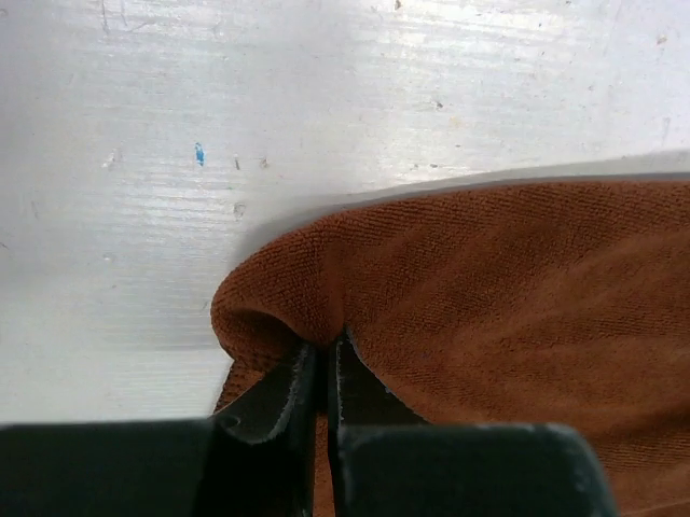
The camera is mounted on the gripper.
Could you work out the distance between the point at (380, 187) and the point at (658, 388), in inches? Just about 6.1 in.
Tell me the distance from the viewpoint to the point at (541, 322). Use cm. 15.4 cm from the camera.
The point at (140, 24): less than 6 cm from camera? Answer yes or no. no
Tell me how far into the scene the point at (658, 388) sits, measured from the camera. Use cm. Its depth is about 17.9 cm.
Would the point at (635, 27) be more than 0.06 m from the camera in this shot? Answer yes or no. yes
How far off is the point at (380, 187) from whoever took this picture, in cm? I'd say 12.9 cm.
